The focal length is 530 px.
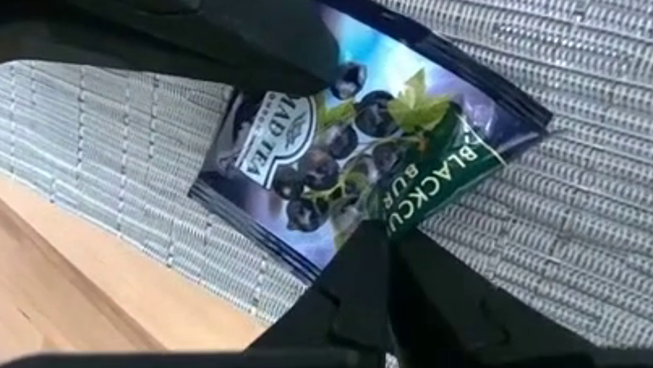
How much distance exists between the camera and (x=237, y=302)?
15.2 cm

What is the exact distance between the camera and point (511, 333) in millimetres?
61

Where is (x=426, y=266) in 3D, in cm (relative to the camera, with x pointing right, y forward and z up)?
(1.5, 8.1, -1.3)

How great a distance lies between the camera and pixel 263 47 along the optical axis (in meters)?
0.10

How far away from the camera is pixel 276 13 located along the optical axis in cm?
10.5

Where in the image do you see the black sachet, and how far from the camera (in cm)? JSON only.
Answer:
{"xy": [358, 141], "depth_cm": 10.8}

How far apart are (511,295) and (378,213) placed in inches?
1.54

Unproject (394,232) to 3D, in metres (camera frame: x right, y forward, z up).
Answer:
(0.013, 0.100, -0.009)

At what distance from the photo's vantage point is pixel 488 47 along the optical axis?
0.315 ft

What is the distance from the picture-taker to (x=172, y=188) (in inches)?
6.11

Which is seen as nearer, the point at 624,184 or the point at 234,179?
the point at 624,184

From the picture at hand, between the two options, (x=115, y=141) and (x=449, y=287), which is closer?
(x=449, y=287)

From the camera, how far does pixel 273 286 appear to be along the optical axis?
143mm

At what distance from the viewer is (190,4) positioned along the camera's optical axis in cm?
9.0

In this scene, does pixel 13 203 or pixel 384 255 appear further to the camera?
pixel 13 203

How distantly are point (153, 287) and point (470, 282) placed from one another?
0.408 feet

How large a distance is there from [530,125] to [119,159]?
124 millimetres

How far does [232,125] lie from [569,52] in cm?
7.5
